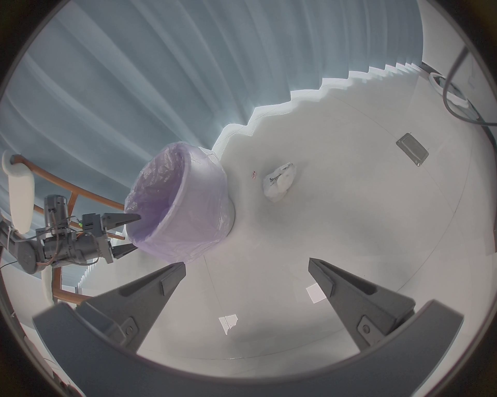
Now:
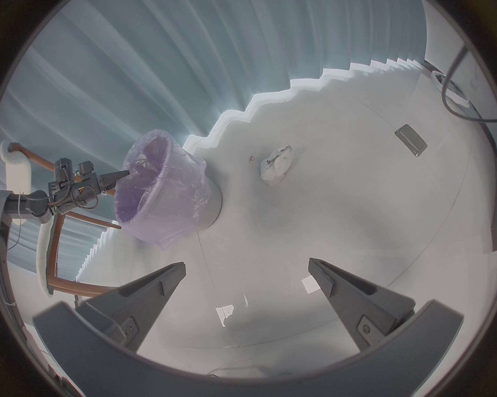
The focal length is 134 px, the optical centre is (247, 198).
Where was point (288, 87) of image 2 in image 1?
[289, 99]
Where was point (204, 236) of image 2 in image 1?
[208, 251]
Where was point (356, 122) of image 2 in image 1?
[357, 134]
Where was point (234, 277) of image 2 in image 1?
[239, 292]
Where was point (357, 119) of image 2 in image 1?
[358, 130]
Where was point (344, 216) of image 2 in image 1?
[347, 231]
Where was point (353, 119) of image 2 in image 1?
[354, 130]
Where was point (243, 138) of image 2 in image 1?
[246, 153]
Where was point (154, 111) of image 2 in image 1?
[157, 125]
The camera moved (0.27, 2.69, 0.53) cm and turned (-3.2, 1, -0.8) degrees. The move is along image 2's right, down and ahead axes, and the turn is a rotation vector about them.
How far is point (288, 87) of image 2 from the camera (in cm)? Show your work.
Match in image 1: (289, 99)
Lens distortion: too large to triangulate
Depth by eye ≈ 49.0 cm
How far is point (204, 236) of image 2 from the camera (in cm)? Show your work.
Match in image 1: (208, 251)
Lens distortion: small
Without the rotation = (208, 251) rotated by (3.2, -1, 0.8) degrees = (206, 242)
Shift in y = 242 - 236 = 6 px, too small to triangulate
Depth by eye ≈ 40.9 cm
